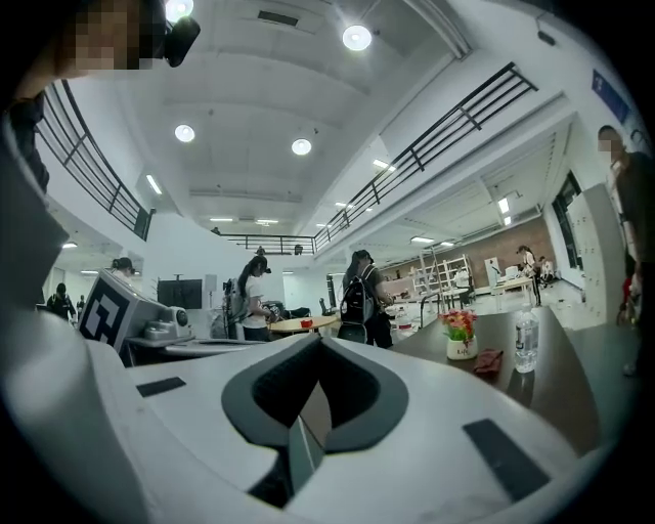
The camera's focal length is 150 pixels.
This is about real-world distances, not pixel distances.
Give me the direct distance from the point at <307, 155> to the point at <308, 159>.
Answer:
188 mm
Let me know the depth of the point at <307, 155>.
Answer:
4942 mm
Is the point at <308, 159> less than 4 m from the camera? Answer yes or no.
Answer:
no
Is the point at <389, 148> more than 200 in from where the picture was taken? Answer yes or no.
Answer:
no
